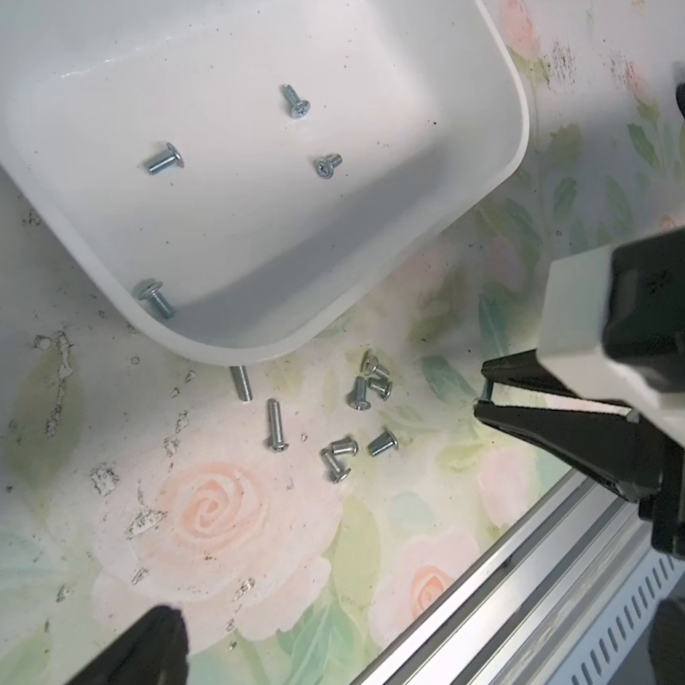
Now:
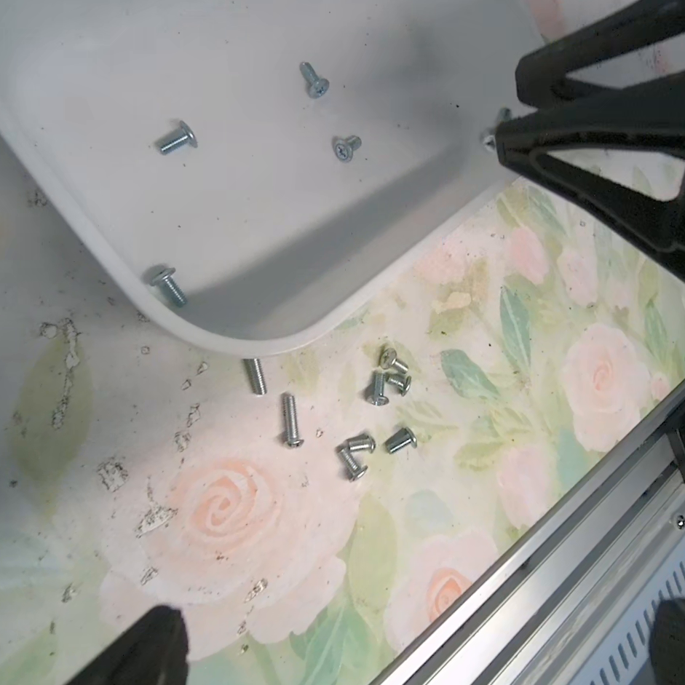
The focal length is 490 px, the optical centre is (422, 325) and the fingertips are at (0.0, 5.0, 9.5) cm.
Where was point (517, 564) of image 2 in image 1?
[498, 562]
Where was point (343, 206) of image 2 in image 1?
[326, 220]
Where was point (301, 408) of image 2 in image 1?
[286, 414]
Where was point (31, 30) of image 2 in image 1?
[25, 60]
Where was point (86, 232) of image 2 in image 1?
[78, 249]
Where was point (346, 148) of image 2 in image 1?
[327, 166]
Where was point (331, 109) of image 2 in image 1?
[312, 128]
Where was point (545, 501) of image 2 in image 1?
[525, 500]
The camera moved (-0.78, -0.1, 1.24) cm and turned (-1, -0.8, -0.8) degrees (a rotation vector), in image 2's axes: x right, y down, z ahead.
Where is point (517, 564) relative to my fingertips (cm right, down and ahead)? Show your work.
Same point in image 1: (498, 562)
Lens distortion: small
Without the rotation = (498, 562) rotated by (1, 0.8, 0.8) degrees = (501, 553)
Parallax in x = 501 - 517 = -16 px
Pixels from centre = 501 - 422 = 79 px
Depth = (focal length · move right - pixels from centre · move ahead) / parallax = (490 · (-0.78) - 79 · 1.24) / (-16) = (-382.2 - 97.96) / (-16) = -480.16 / (-16) = 30.0 cm
Right of the camera ≈ 5.8 cm
Down from the camera ≈ 13.7 cm
From the fingertips = (right, down, depth) - fingertips = (5.8, 13.7, 30.0) - (0.0, 5.0, 9.5) = (5.8, 8.7, 20.5) cm
Would the fingertips close on that exact spot? no
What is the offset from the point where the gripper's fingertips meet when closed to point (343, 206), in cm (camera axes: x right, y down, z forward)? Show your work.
Same point in image 1: (326, 220)
Lens distortion: small
Without the rotation = (326, 220) rotated by (1, 0.8, 0.8) degrees = (334, 210)
Parallax in x = 334 - 343 = -9 px, too small to triangulate
Estimated depth ≈ 26.5 cm
Right of the camera ≈ -4.3 cm
Down from the camera ≈ -6.1 cm
From the fingertips = (right, down, depth) - fingertips = (-4.3, -6.1, 26.5) - (0.0, 5.0, 9.5) = (-4.3, -11.1, 17.0) cm
Would the fingertips close on that exact spot? no
